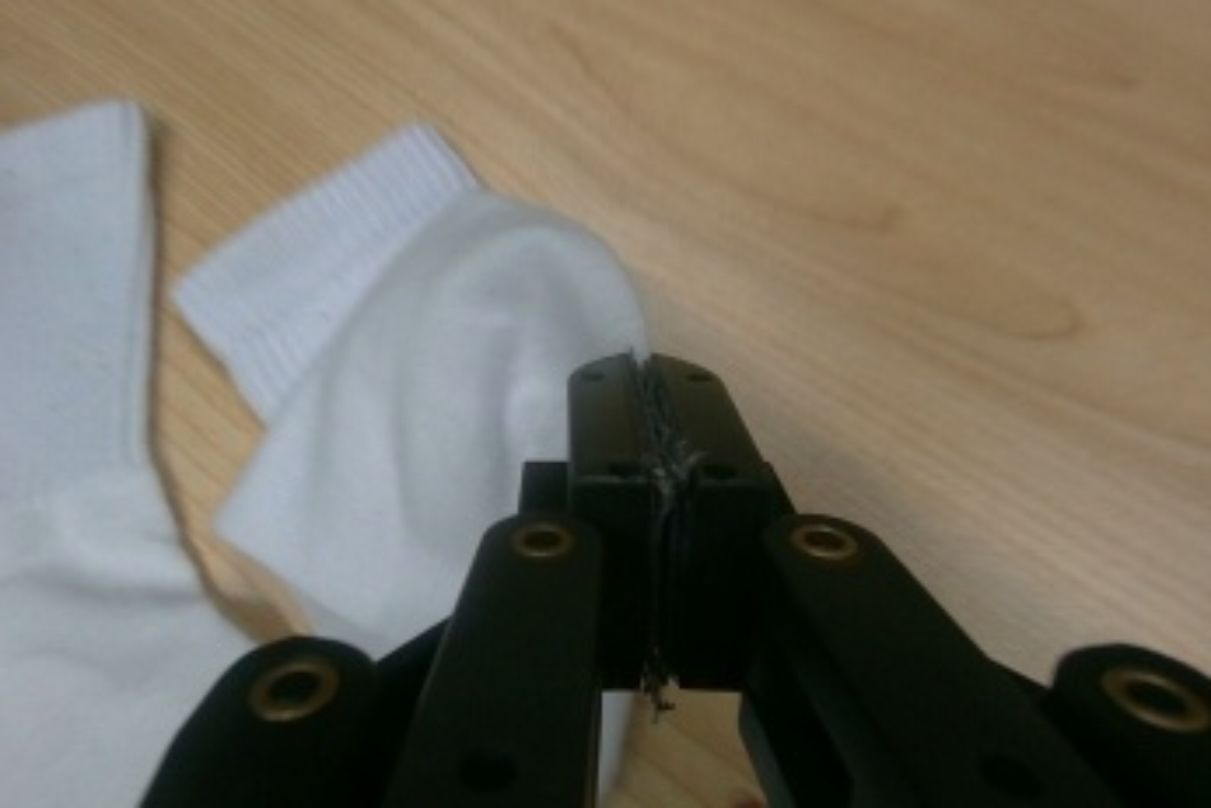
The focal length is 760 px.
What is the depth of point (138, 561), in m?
0.15
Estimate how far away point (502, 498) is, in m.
0.13
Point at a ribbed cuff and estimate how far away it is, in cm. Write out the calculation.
Pixel: (267, 299)
Opposite edges: (220, 354), (438, 137)
Size in pixels = √((438 − 220)² + (354 − 137)²) = 308 px
Actual size ≈ 7.0 cm
Distance = focal length × actual size / size in pixels = 760 × 7.0 / 308 = 17.3 cm
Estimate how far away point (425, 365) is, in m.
0.14
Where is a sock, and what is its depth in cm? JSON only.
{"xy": [29, 638], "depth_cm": 14.8}
